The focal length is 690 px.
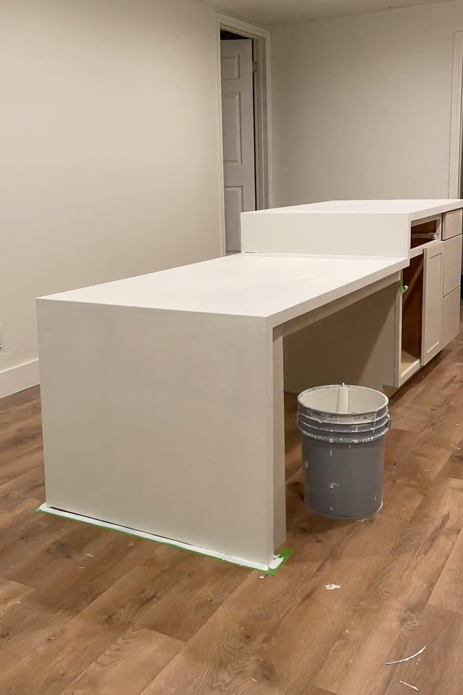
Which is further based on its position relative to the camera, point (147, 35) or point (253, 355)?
point (147, 35)

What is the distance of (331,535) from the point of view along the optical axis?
199 cm

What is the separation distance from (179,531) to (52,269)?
83.7 inches

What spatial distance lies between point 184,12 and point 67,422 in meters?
3.50

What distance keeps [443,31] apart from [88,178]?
9.87ft

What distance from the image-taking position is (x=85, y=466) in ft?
6.84

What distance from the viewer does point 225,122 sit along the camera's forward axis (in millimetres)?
5666

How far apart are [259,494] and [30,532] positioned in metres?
0.72

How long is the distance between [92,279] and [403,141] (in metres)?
2.86

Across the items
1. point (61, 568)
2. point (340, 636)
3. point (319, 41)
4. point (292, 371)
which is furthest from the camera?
point (319, 41)

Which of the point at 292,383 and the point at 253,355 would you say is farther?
the point at 292,383

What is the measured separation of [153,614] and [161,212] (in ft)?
10.8

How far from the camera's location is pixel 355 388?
227cm

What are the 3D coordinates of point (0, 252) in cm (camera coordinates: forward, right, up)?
(336, -112, 46)

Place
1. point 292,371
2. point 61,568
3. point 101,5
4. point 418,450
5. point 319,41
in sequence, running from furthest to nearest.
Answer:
1. point 319,41
2. point 101,5
3. point 292,371
4. point 418,450
5. point 61,568

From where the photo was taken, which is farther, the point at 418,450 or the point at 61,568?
the point at 418,450

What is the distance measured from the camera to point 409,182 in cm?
549

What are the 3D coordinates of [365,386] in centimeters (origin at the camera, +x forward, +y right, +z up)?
(305, 59, -17)

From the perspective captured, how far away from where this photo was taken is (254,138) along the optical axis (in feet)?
19.2

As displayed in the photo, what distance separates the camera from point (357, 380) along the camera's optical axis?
3.07m

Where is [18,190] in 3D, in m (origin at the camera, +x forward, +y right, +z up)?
(3.43, -1.05, 0.78)

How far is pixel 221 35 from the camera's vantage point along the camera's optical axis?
19.1 feet

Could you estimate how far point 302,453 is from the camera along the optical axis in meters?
2.20
